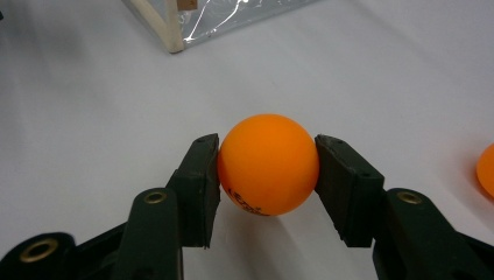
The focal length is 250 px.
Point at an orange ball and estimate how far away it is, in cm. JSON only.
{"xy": [268, 163], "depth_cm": 7.3}
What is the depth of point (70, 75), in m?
0.172
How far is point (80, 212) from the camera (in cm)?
12.6
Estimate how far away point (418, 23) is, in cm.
23.3
